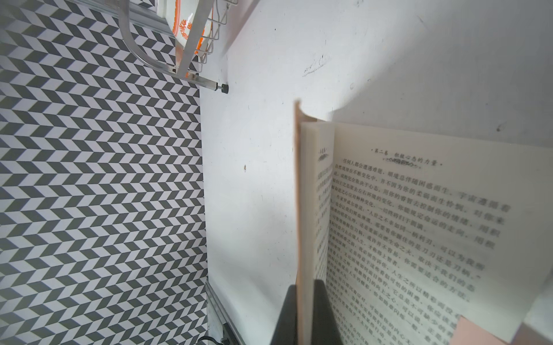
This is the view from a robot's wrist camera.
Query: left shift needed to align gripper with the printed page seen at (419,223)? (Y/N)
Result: N.
